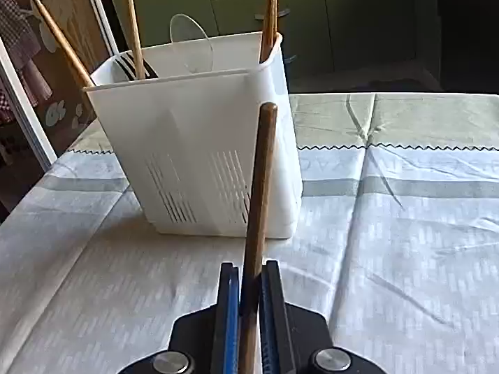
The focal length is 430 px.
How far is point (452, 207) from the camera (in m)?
0.332
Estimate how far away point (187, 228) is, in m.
0.371
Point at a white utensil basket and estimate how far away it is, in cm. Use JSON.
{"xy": [181, 132], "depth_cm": 29.7}
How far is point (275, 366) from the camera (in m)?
0.081
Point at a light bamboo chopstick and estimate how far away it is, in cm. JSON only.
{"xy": [263, 176], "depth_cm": 13.1}
